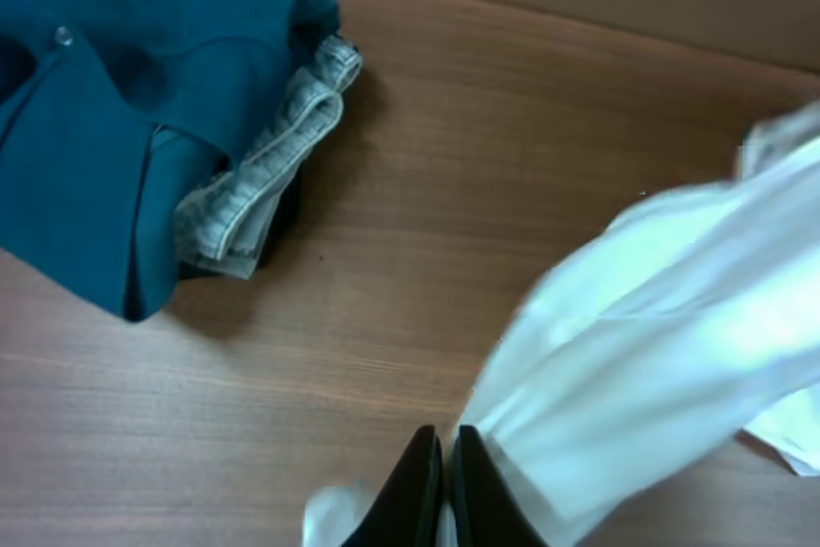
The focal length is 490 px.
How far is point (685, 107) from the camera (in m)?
0.47
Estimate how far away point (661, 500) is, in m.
0.36
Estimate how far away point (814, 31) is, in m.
0.46
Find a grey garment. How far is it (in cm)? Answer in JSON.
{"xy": [227, 211], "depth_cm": 28.6}
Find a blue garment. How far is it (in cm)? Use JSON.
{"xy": [94, 73], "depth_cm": 24.8}
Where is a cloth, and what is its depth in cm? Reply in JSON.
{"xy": [749, 286], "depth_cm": 25.4}
